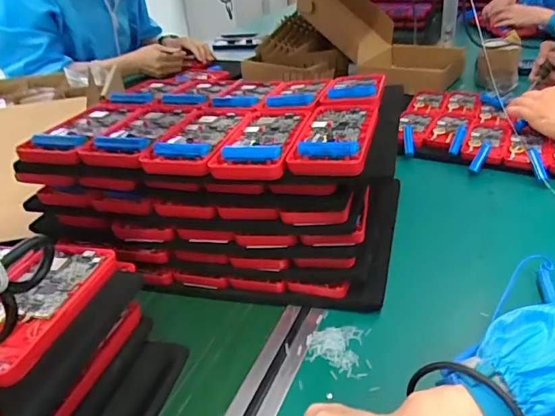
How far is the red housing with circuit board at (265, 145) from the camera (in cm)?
41.3
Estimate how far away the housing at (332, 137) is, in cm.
40.6
